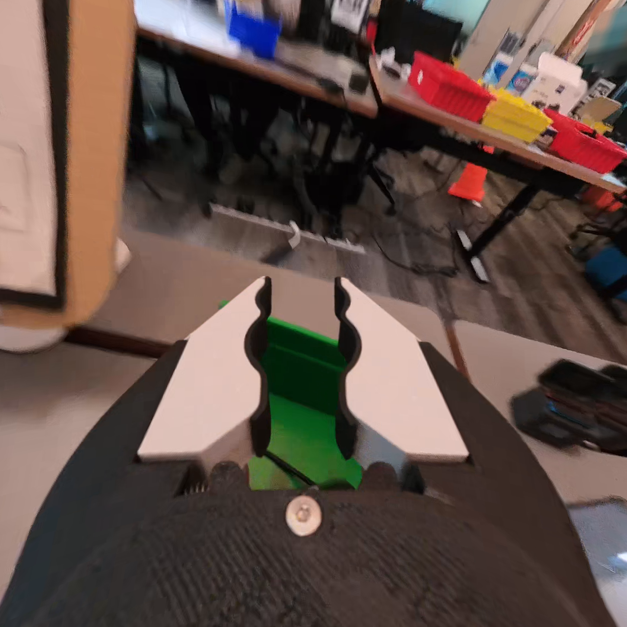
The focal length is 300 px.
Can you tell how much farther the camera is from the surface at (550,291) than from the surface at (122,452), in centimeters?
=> Something like 219 centimeters.
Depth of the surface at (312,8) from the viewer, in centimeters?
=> Around 146 centimeters.
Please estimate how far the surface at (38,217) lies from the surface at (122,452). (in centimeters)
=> Close to 18 centimeters.
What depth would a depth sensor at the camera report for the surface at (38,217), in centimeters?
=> About 16 centimeters.
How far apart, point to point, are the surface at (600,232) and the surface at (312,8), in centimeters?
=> About 315 centimeters.
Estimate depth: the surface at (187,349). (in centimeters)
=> Approximately 9 centimeters.
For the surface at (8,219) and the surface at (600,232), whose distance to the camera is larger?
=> My answer is the surface at (600,232).
